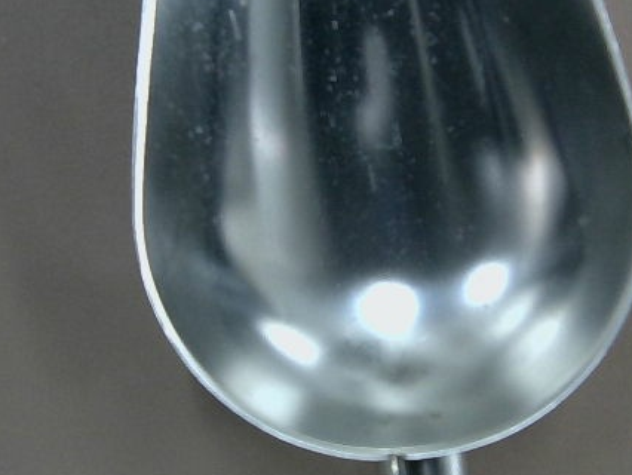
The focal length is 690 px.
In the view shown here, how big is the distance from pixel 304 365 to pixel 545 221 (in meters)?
0.06

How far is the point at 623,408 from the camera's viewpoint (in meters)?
0.17

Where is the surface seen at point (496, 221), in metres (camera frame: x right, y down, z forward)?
(0.042, -0.004, 0.156)

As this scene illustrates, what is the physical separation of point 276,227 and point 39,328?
0.236 feet

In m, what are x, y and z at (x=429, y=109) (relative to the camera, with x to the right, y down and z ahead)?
(0.026, -0.030, 0.158)

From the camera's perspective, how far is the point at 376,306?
15.7 centimetres

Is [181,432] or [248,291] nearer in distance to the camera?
[248,291]

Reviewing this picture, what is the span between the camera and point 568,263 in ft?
0.49

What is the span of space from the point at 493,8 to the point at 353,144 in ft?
0.14

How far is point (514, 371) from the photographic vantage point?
0.15 m

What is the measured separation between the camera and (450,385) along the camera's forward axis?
0.490 ft

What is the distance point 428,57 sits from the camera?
0.16 meters

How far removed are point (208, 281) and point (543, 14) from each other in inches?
3.78

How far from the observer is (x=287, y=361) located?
0.15 metres

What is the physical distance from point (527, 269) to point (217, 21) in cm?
8.9

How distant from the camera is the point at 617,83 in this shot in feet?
0.49

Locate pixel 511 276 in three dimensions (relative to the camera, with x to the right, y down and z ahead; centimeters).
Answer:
(4.5, 0.9, 15.4)

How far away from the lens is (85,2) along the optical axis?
173mm

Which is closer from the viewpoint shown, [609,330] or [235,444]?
[609,330]

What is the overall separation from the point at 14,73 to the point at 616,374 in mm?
171

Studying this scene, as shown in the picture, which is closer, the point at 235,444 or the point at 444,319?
the point at 444,319
